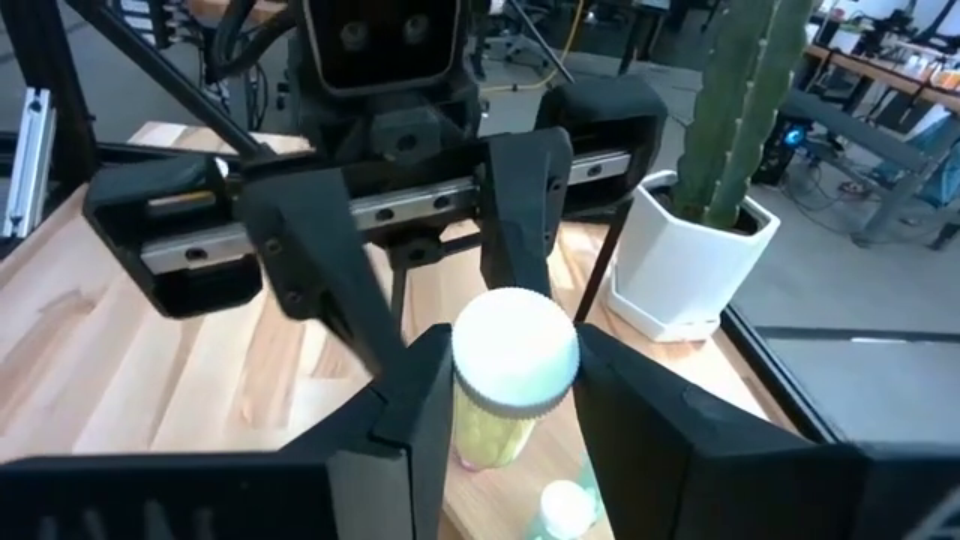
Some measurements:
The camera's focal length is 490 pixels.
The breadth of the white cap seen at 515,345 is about 2.4 cm.
